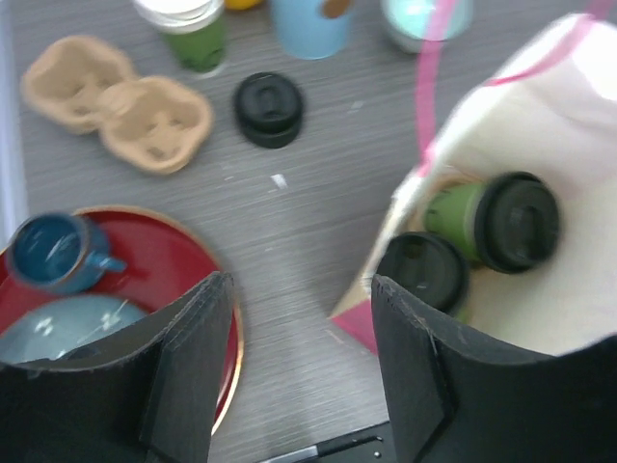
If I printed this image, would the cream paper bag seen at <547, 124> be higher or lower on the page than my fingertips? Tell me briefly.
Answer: The cream paper bag seen at <547, 124> is higher in the image.
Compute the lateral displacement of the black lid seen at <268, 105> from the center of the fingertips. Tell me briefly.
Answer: Roughly 42mm to the left.
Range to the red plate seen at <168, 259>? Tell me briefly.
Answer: Estimated at 430mm.
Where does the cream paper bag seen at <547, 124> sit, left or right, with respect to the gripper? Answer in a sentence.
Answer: I'm going with right.
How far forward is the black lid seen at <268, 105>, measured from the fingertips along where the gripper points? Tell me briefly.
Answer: Roughly 319mm.
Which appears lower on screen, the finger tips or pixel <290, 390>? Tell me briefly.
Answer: In the picture, pixel <290, 390> appears lower than the finger tips.
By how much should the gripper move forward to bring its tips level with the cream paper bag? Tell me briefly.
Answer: Close to 158mm.
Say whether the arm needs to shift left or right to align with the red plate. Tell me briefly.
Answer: Left, no doubt.
